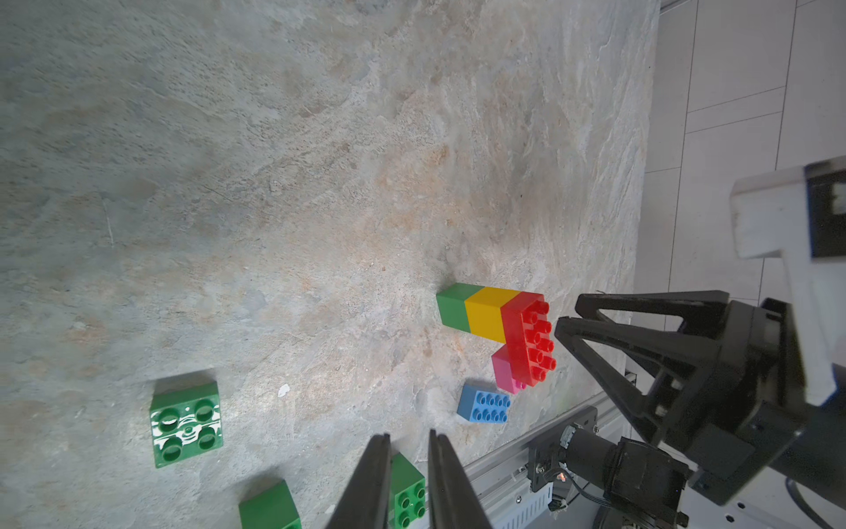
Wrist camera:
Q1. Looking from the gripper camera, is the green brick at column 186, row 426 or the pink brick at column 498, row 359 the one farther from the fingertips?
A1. The pink brick.

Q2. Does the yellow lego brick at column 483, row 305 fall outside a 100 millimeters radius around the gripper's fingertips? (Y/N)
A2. Y.

